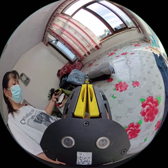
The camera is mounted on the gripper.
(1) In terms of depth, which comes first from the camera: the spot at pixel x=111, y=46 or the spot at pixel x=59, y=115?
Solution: The closer one is the spot at pixel x=111, y=46.
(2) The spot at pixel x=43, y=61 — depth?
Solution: About 1.55m.
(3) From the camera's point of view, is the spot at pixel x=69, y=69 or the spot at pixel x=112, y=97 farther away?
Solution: The spot at pixel x=69, y=69 lies farther out.
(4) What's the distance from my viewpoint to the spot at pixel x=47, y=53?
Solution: About 1.63m.
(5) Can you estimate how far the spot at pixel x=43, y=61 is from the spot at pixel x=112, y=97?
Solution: Close to 2.63m.
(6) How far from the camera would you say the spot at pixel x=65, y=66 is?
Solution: Looks like 1.81m.
